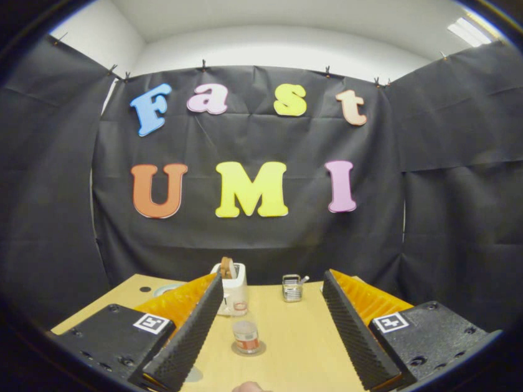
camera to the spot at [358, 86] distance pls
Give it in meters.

1.071 meters

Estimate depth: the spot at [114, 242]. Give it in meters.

0.874 meters

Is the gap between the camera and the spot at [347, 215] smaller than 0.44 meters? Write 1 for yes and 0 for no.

0

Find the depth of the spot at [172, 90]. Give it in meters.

0.973 meters

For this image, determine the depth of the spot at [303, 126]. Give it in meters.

1.013 meters

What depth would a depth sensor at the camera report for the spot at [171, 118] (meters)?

0.956 meters

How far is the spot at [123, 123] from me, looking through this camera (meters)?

0.927 meters

